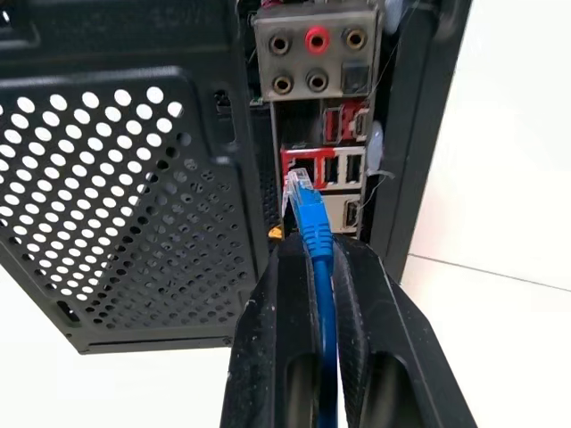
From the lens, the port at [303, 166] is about 13.4 cm away.
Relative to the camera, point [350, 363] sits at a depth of 6.5 cm.
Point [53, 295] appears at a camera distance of 17.2 cm.
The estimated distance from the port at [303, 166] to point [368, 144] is 2.5 cm.
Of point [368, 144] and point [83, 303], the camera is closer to point [368, 144].
